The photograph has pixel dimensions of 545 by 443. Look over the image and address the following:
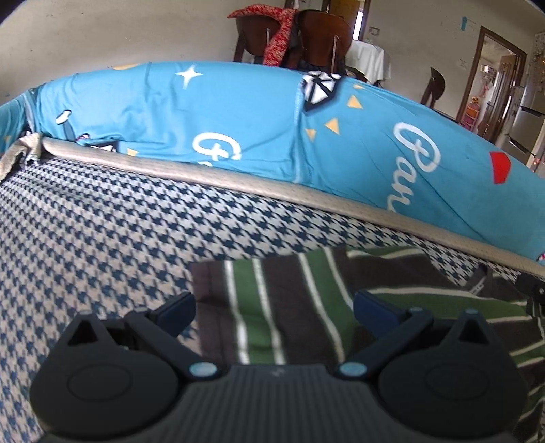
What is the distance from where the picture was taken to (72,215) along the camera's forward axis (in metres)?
0.28

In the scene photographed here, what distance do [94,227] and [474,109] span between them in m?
5.80

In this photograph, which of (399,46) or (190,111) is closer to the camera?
(190,111)

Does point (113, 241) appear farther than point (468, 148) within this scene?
No

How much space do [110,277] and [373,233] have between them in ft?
1.09

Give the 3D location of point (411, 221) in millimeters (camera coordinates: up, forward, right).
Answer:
(20, 350, 204)

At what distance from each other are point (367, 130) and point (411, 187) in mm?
110

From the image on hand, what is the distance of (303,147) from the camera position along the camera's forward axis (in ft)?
1.14

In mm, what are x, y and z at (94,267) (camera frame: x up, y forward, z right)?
(-37, 234, -211)

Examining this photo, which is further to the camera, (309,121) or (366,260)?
(309,121)

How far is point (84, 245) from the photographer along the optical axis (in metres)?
0.25

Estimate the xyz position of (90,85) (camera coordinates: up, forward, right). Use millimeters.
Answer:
(307, 343, -385)

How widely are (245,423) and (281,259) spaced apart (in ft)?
0.78

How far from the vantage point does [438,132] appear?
303 millimetres

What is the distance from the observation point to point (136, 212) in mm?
303

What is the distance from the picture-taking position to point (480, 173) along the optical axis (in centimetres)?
30.7

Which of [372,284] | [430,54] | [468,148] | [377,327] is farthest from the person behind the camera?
[430,54]

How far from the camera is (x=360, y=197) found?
0.36 m

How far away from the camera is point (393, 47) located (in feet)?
8.97

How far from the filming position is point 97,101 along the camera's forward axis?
1.165 ft

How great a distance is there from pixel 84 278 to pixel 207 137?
269 millimetres

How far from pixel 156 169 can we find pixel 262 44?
4.610 ft

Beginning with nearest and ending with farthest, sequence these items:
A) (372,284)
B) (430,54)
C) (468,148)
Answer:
(372,284) < (468,148) < (430,54)
